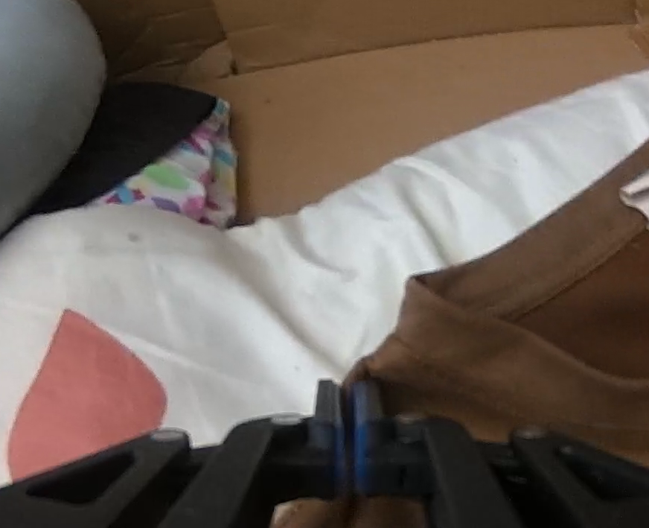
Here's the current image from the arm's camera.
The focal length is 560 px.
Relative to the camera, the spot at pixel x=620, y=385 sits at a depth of 154 mm.
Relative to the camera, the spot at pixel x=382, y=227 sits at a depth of 235 mm.
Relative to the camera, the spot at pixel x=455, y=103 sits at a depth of 314 mm.
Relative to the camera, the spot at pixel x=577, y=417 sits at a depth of 156 mm.
